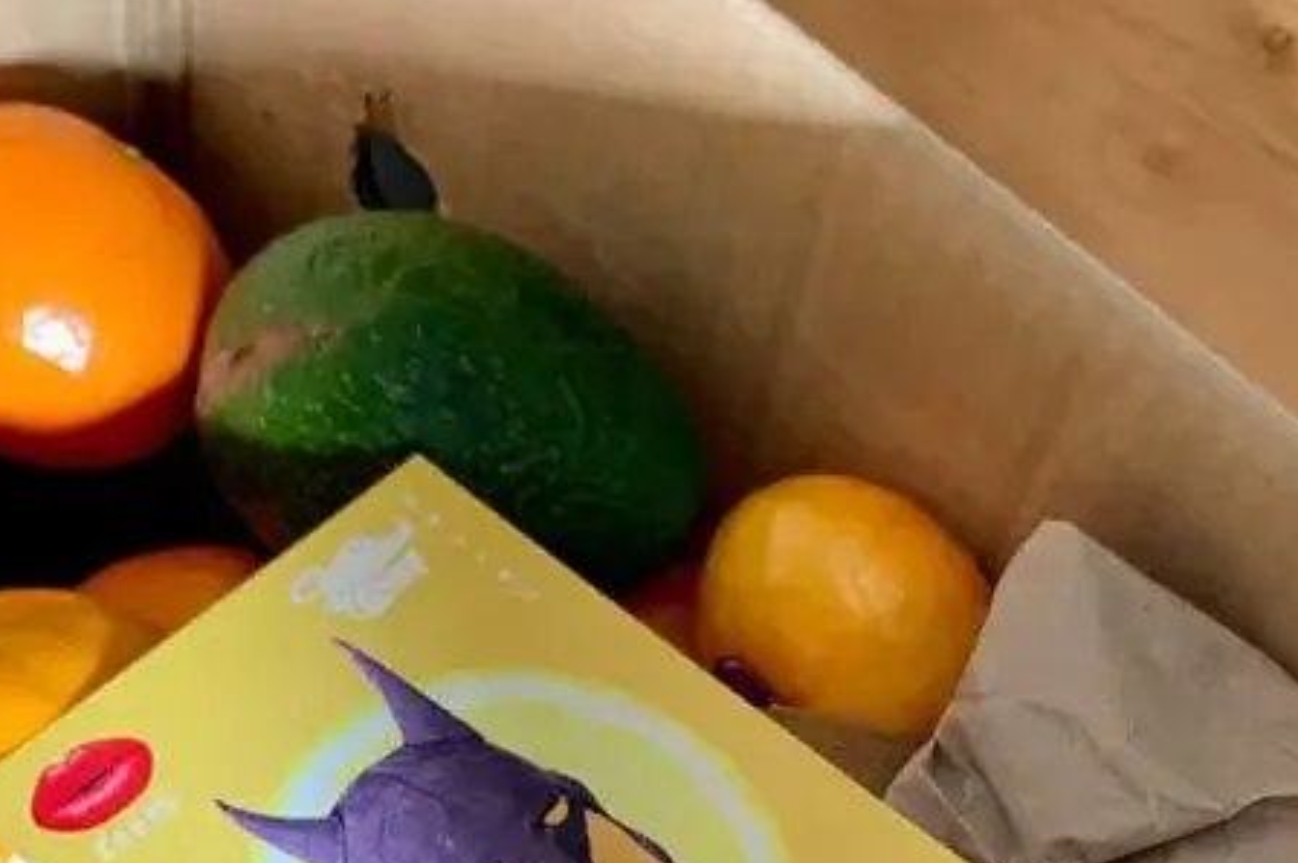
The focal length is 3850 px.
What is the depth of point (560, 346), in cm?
69.2
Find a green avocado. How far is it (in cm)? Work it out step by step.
Position in the image: (441, 392)
Edges: (215, 322), (702, 467)
Size in pixels = √((702 − 215)² + (467 − 322)²) = 508 px
Physical size ≈ 9.1 cm
Depth = focal length × physical size ÷ size in pixels = 3850 × 9.1 ÷ 508 = 69.0 cm
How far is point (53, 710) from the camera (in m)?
0.648
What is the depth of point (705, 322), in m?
0.742
